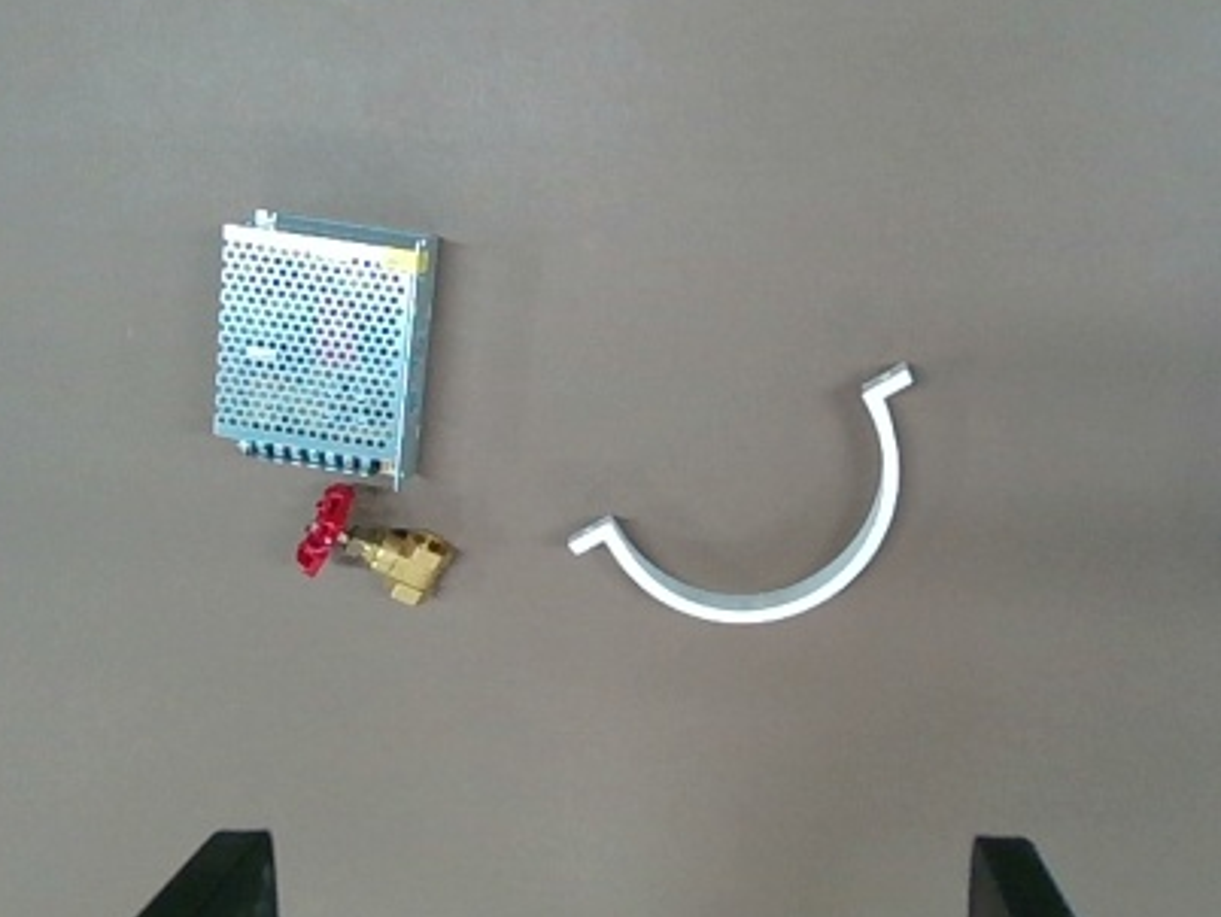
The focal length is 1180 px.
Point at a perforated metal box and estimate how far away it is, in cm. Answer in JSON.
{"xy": [326, 299], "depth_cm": 58.7}
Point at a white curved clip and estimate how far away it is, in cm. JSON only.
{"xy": [812, 593], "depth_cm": 62.1}
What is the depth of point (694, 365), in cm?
62.0
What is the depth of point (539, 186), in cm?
60.4
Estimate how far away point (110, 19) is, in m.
0.597
